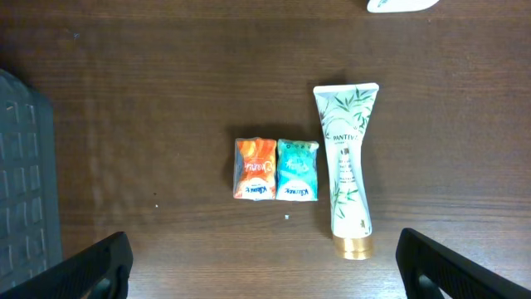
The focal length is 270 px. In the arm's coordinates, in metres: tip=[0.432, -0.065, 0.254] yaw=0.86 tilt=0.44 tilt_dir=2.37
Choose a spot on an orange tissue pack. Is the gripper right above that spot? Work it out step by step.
Orange tissue pack: at (255, 159)
Spot straight below the gripper: (260, 174)
Offset right in the image ≈ -0.007 m
Offset up in the image ≈ 0.019 m
Image right, in the arm's axes = (cos(yaw), sin(yaw)) = (cos(0.86), sin(0.86)) = (0.652, 0.758)
Image up, in the arm's axes = (-sin(yaw), cos(yaw)) = (-0.758, 0.652)
Move = offset right · image right + offset up · image up = -0.007 · (0.652, 0.758) + 0.019 · (-0.758, 0.652) = (-0.019, 0.007) m
Target = tip + move = (0.432, -0.065) + (-0.019, 0.007) = (0.413, -0.058) m
Distance to move = √((-0.019)² + 0.007²) = 0.02025 m
Lined up (within 0.02 m)? 0.02025 ≥ 0.02, so no
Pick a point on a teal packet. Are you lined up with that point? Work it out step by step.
Teal packet: at (297, 152)
Spot straight below the gripper: (260, 174)
Offset right in the image ≈ 0.044 m
Offset up in the image ≈ 0.027 m
Image right, in the arm's axes = (cos(yaw), sin(yaw)) = (cos(0.86), sin(0.86)) = (0.652, 0.758)
Image up, in the arm's axes = (-sin(yaw), cos(yaw)) = (-0.758, 0.652)
Move = offset right · image right + offset up · image up = 0.044 · (0.652, 0.758) + 0.027 · (-0.758, 0.652) = (0.008, 0.051) m
Target = tip + move = (0.432, -0.065) + (0.008, 0.051) = (0.440, -0.014) m
Distance to move = √(0.008² + 0.051²) = 0.052 m
Lined up (within 0.02 m)? 0.052 ≥ 0.02, so no
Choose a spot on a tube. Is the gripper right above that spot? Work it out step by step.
Tube: at (345, 100)
Spot straight below the gripper: (260, 174)
Offset right in the image ≈ 0.102 m
Offset up in the image ≈ 0.089 m
Image right, in the arm's axes = (cos(yaw), sin(yaw)) = (cos(0.86), sin(0.86)) = (0.652, 0.758)
Image up, in the arm's axes = (-sin(yaw), cos(yaw)) = (-0.758, 0.652)
Move = offset right · image right + offset up · image up = 0.102 · (0.652, 0.758) + 0.089 · (-0.758, 0.652) = (-0.001, 0.135) m
Target = tip + move = (0.432, -0.065) + (-0.001, 0.135) = (0.431, 0.070) m
Distance to move = √((-0.001)² + 0.135²) = 0.135 m
Lined up (within 0.02 m)? 0.135 ≥ 0.02, so no
